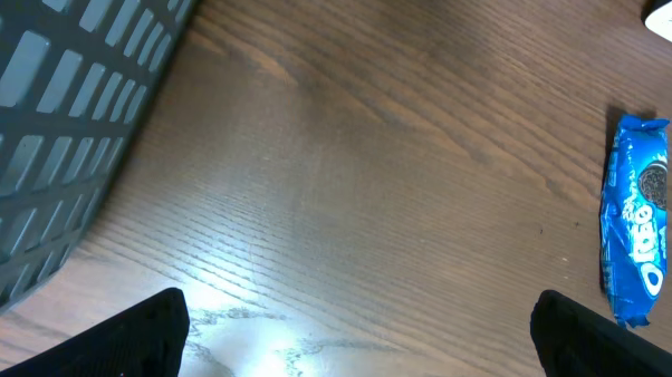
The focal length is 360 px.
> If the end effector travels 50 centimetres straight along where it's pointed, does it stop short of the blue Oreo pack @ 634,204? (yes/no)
no
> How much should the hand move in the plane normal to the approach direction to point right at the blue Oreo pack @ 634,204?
25.5 centimetres to the right, 9.2 centimetres down
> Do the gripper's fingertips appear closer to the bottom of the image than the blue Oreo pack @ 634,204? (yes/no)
yes
